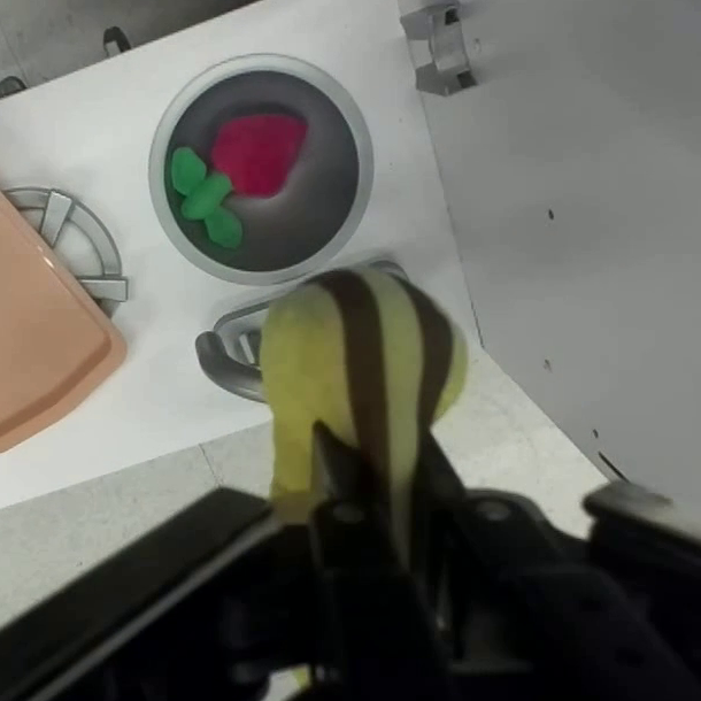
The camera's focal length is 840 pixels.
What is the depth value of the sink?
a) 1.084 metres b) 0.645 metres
b)
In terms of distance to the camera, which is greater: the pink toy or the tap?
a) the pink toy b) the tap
a)
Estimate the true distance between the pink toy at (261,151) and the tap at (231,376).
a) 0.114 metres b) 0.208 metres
b)
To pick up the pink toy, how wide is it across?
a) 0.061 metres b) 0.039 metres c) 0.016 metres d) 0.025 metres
a)
